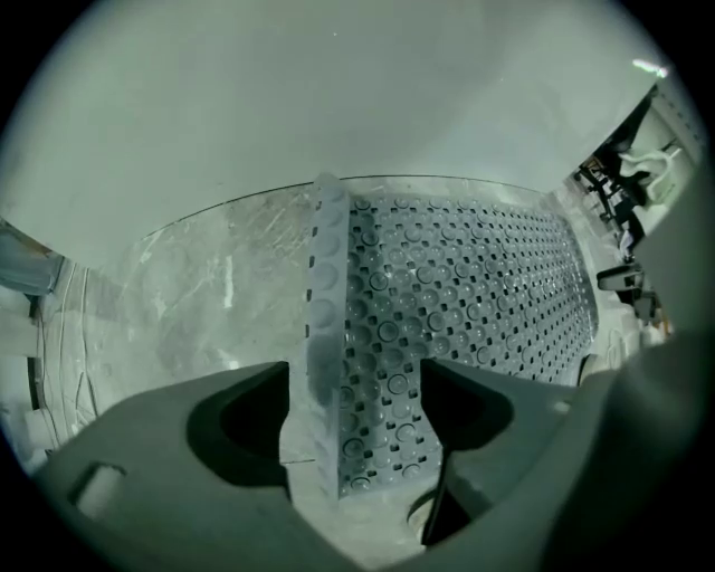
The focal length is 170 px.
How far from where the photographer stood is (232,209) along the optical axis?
201 mm

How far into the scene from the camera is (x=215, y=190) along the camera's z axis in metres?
0.180

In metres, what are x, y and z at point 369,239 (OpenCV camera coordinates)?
(0.014, -0.051, 0.198)

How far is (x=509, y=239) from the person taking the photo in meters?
0.221

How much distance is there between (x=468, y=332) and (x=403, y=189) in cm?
21.8

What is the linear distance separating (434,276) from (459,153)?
0.221 metres

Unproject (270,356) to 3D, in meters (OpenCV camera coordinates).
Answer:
(-0.090, 0.078, 0.156)

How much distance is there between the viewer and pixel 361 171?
8.93 inches

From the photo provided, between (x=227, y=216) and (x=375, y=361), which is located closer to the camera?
(x=375, y=361)

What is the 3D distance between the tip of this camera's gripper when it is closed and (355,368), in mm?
54

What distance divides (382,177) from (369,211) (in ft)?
0.264

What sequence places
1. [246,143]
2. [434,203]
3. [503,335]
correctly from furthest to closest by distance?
[434,203] > [503,335] > [246,143]

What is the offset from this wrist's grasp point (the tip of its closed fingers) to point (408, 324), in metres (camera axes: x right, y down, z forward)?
(0.045, -0.009, 0.060)

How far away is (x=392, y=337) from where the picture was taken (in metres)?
0.165

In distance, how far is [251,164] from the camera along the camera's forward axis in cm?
17.1

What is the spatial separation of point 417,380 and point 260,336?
0.169m

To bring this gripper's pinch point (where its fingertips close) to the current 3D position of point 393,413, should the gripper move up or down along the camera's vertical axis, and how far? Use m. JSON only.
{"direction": "down", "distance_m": 0.078}

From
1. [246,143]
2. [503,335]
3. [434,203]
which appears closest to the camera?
[246,143]

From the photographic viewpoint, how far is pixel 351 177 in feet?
0.762

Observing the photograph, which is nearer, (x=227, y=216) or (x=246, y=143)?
(x=246, y=143)

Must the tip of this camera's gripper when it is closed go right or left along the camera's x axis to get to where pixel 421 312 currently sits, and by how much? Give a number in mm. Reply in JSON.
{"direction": "right", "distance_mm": 62}

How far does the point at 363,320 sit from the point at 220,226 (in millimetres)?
230

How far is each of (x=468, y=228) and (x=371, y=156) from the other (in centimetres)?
17.4

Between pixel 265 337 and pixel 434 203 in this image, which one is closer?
pixel 265 337

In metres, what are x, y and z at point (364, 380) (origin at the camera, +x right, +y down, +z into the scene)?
(0.007, 0.096, 0.150)

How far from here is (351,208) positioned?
0.689 ft

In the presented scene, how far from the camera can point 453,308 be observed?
0.178 meters
